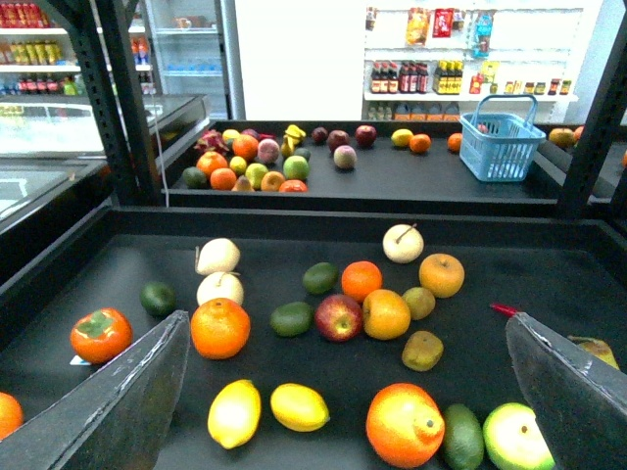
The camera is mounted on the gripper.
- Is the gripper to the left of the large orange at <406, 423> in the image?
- Yes
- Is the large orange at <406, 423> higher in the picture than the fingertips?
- No.
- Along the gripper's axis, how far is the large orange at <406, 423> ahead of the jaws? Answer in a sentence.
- Along where the gripper points, the separation between its tips and the large orange at <406, 423> is 21.3 cm.
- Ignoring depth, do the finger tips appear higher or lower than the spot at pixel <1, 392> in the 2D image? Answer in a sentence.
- The finger tips are higher in the 2D image.
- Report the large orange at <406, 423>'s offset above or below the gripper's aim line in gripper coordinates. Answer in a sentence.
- The up/down move of the end effector in its own frame that lines it up with the large orange at <406, 423> is 34.8 cm down.
